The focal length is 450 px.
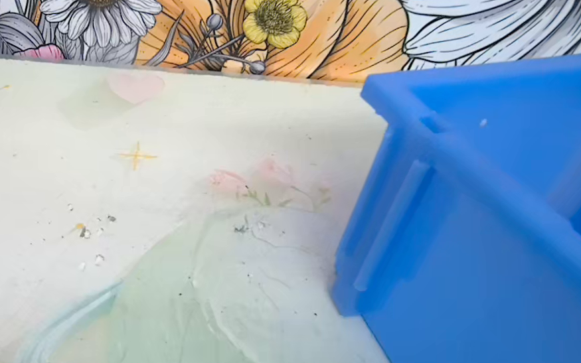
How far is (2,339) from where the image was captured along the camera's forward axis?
0.19 meters

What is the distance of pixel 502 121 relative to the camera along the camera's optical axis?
253 millimetres

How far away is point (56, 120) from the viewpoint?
32.3cm

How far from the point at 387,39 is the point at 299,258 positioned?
263mm

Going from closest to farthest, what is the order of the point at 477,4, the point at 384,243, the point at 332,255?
1. the point at 384,243
2. the point at 332,255
3. the point at 477,4

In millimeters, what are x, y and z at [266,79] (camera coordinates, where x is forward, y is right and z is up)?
(470, -29, 98)

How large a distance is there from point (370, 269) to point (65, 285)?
0.16 metres

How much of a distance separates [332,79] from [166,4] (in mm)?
181

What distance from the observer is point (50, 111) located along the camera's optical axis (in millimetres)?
330

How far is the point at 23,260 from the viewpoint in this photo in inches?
8.99

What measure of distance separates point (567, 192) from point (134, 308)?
0.25 m

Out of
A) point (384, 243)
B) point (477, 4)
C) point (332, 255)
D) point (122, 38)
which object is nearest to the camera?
point (384, 243)

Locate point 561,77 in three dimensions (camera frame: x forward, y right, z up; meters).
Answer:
(0.253, 0.115, 0.045)

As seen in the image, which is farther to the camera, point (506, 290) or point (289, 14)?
point (289, 14)

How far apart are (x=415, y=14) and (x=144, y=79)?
250 mm

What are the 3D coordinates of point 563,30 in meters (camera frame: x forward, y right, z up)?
(0.488, 0.224, 0.125)

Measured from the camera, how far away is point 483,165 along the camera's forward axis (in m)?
0.18

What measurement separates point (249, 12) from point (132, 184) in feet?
0.70

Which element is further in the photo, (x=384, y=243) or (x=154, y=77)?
(x=154, y=77)

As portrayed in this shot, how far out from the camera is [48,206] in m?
0.26

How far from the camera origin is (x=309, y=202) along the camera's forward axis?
0.32 metres

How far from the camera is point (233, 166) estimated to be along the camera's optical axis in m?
0.33

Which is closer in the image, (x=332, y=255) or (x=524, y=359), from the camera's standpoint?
(x=524, y=359)
